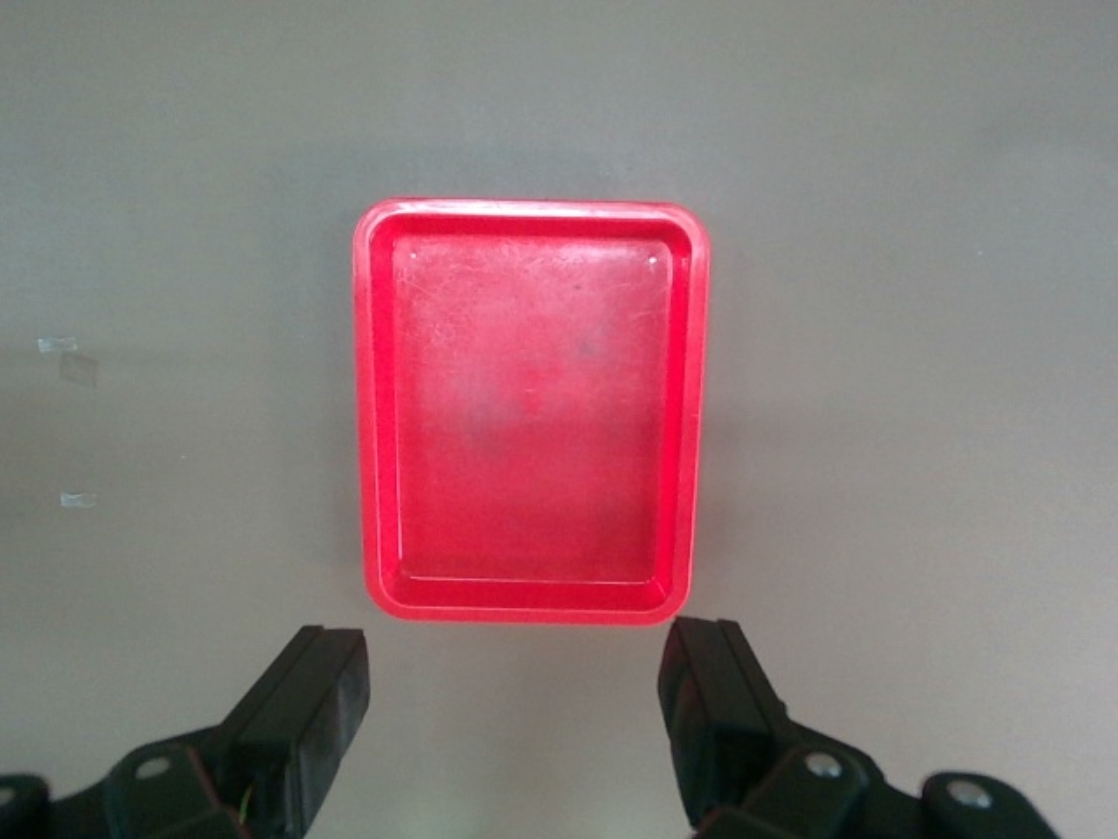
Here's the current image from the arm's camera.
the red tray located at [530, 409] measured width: 26.6 centimetres
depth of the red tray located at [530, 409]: 55.1 centimetres
